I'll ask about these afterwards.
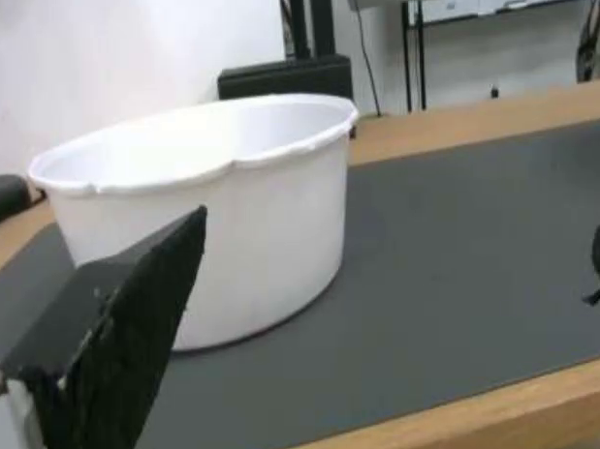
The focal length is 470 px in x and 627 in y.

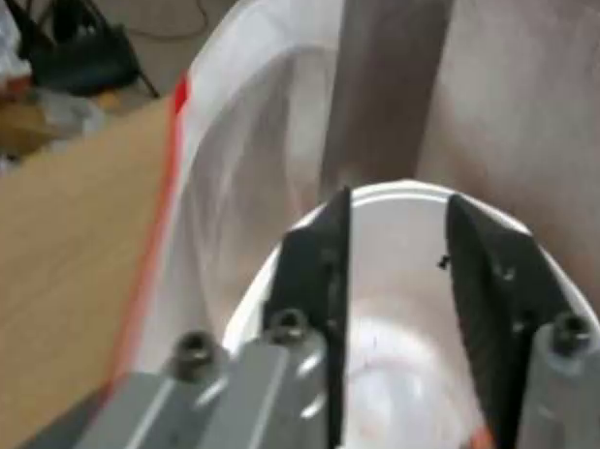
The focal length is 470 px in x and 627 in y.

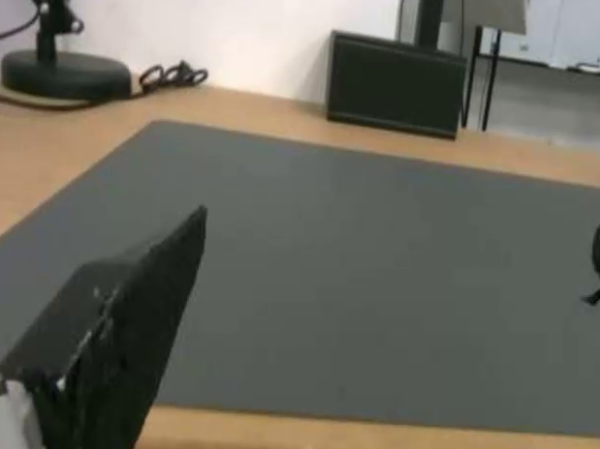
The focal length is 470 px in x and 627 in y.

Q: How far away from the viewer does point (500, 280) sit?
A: 32.8 cm.
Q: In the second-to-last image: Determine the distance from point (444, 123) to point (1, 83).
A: 163.5 cm.
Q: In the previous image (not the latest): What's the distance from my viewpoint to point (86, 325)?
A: 46.1 cm.
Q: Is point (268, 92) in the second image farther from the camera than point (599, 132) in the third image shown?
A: No.
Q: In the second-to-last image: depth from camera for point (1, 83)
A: 157.7 cm.
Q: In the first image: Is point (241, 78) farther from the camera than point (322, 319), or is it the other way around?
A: Point (241, 78).
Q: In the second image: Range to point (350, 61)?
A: 27.8 cm.
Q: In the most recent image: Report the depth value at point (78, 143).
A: 47.2 cm.
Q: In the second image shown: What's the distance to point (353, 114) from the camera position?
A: 30.3 cm.
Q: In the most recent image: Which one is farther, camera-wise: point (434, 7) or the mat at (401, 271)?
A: Point (434, 7).
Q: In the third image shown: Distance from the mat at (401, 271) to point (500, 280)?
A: 7.5 cm.
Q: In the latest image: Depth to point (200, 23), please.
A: 79.6 cm.
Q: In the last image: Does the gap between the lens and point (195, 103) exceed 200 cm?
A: No.
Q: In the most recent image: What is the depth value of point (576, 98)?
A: 285.2 cm.
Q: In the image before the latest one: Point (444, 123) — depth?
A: 32.6 cm.
